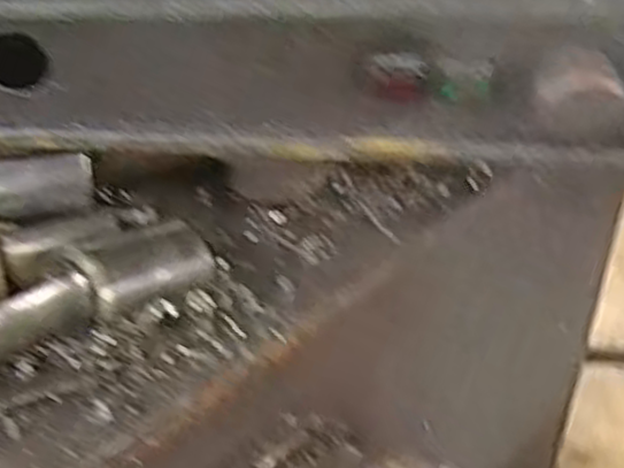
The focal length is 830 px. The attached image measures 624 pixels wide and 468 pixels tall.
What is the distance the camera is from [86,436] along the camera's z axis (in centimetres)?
41.8

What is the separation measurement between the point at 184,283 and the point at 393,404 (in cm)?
23.4

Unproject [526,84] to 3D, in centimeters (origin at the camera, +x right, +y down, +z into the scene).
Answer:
(10.2, -7.4, 44.6)

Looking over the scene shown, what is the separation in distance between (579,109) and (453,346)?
1.015 ft

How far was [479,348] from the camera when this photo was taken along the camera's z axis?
732 millimetres

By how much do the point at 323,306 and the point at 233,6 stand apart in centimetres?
19.5

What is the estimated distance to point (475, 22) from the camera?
43.3 centimetres

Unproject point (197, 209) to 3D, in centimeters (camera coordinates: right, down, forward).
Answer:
(-8.8, -1.8, 61.7)

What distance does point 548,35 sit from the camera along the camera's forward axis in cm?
43.7

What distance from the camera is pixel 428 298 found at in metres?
0.629

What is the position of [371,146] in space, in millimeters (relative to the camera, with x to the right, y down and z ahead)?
(30, -48, 479)

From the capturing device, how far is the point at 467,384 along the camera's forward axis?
0.743 m

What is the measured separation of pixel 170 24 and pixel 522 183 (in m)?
0.326

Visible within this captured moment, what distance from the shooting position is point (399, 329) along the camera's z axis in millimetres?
614

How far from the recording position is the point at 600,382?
205.8cm

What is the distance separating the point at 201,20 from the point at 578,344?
1.999ft

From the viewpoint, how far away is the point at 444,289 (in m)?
0.642

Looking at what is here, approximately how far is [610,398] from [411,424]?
1.486 m
